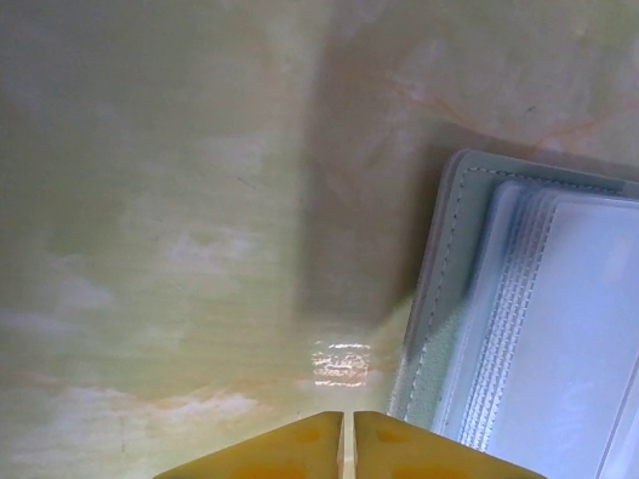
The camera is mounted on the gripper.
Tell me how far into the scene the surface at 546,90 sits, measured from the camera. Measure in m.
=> The surface at 546,90 sits about 0.103 metres away.
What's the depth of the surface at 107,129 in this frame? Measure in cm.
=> Its depth is about 7.3 centimetres.
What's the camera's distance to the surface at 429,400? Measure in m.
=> Estimated at 0.106 metres.
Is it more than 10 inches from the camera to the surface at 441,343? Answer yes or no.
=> No.
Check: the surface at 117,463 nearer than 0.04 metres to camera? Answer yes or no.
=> No.
